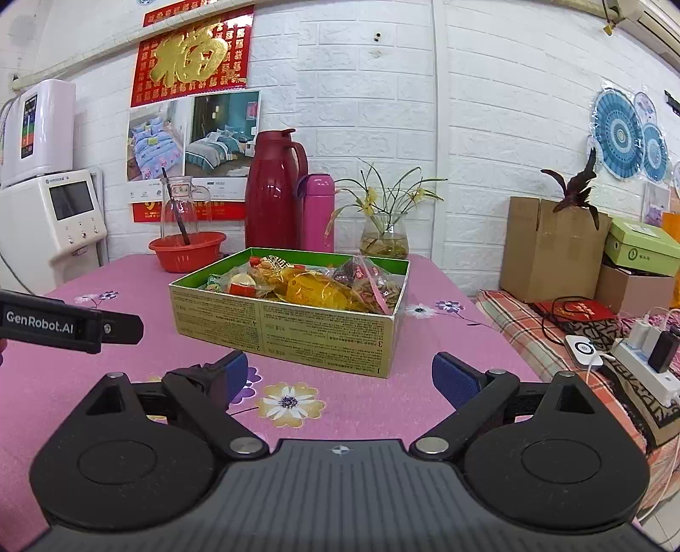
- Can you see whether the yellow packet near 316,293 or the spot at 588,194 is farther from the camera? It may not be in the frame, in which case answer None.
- The spot at 588,194.
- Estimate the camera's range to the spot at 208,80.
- 63.9 cm.
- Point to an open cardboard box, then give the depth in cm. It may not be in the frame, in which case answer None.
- 297,329, 31.2 cm
